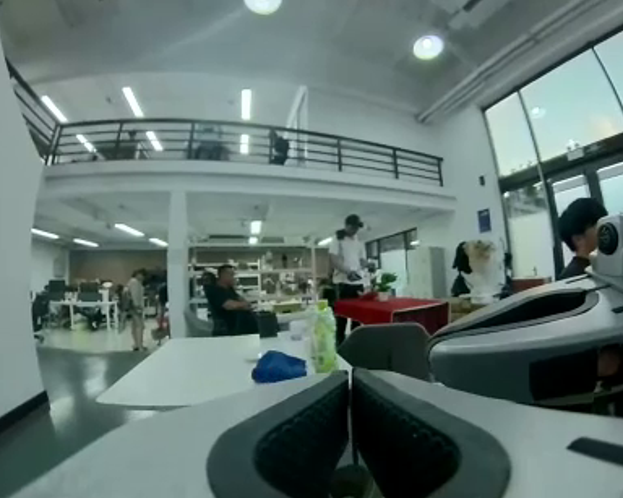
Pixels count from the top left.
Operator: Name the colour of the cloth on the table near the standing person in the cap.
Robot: Red.
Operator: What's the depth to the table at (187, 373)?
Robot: Its depth is about 0.70 m.
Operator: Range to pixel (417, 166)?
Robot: Around 5.10 m.
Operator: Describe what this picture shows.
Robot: A gripper with dark textured pads points toward a white table holding a blue crumpled item and a greenish bottle, in a bright two-level workspace with several people, shelves and a railed balcony.
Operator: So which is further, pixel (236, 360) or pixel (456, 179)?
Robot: Pixel (456, 179) is the more distant one.
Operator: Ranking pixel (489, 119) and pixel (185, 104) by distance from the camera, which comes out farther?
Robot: pixel (185, 104)
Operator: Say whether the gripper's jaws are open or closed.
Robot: The gripper looks closed, with its two jaws together at the tips.
